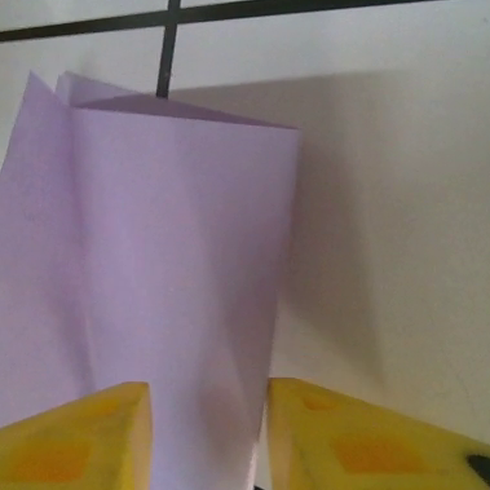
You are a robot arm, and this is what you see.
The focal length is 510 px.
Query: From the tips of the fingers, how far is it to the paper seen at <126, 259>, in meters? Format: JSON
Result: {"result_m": 0.041}
